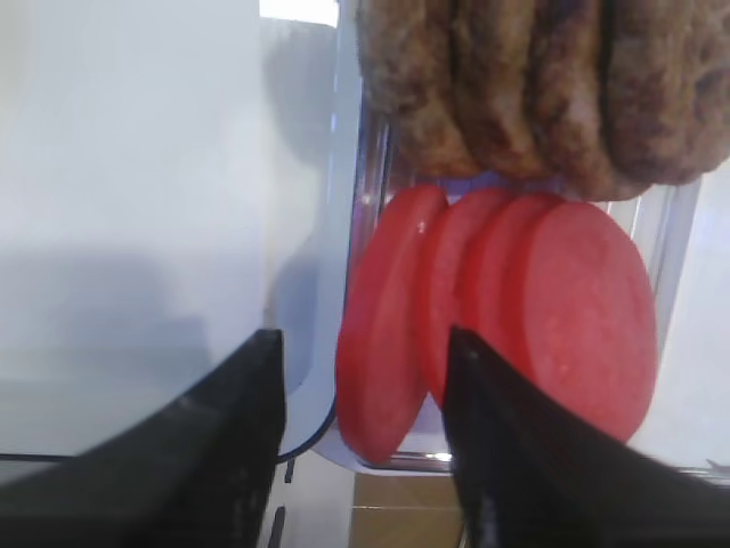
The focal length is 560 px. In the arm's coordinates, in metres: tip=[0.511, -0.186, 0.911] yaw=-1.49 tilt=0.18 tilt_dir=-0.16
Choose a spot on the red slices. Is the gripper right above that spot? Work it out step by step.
Red slices: at (502, 313)
Going straight down, the gripper lands at: (363, 350)
Gap right in the image ≈ 0.040 m
Gap up in the image ≈ 0.002 m
Image right, in the arm's axes = (cos(yaw), sin(yaw)) = (cos(-1.49), sin(-1.49)) = (0.081, -0.997)
Image up, in the arm's axes = (-sin(yaw), cos(yaw)) = (0.997, 0.081)
Move = gap right * image right + gap up * image up = 0.040 * (0.081, -0.997) + 0.002 * (0.997, 0.081) = (0.005, -0.040) m
New position = tip + move = (0.511, -0.186) + (0.005, -0.040) = (0.516, -0.226) m
Distance to move = sqrt(0.005^2 + (-0.040)^2) = 0.040 m
Lined up (within 0.02 m)? 0.040 >= 0.02, so no
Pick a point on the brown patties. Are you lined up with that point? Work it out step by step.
Brown patties: at (520, 80)
Going straight down, the gripper lands at: (363, 350)
Gap right in the image ≈ 0.039 m
Gap up in the image ≈ 0.064 m
Image right, in the arm's axes = (cos(yaw), sin(yaw)) = (cos(-1.49), sin(-1.49)) = (0.081, -0.997)
Image up, in the arm's axes = (-sin(yaw), cos(yaw)) = (0.997, 0.081)
Move = gap right * image right + gap up * image up = 0.039 * (0.081, -0.997) + 0.064 * (0.997, 0.081) = (0.067, -0.034) m
New position = tip + move = (0.511, -0.186) + (0.067, -0.034) = (0.578, -0.220) m
Distance to move = sqrt(0.067^2 + (-0.034)^2) = 0.075 m
Lined up (within 0.02 m)? 0.075 >= 0.02, so no
